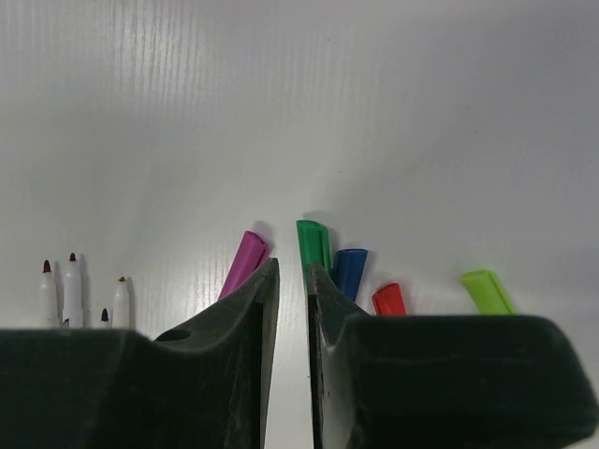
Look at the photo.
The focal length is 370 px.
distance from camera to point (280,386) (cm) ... 20.1
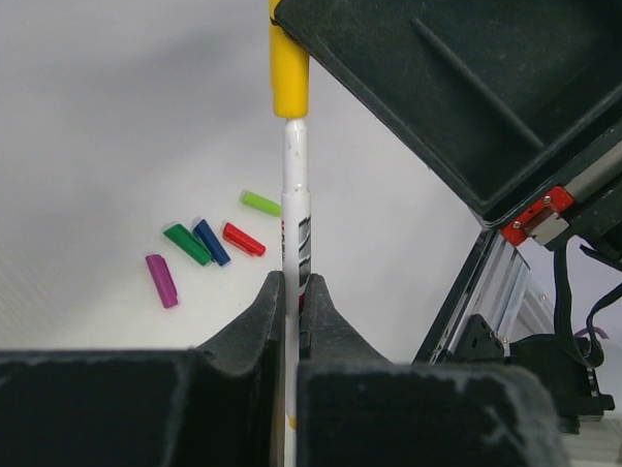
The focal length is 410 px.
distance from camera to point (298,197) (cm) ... 12.8
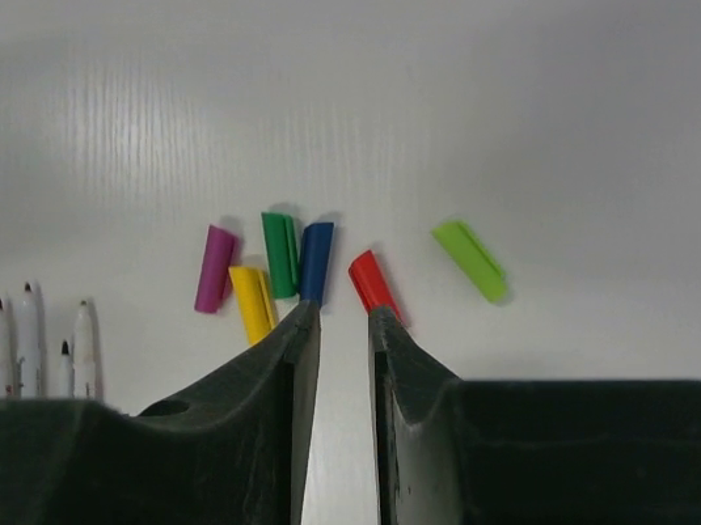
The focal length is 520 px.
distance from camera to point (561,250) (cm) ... 23.0
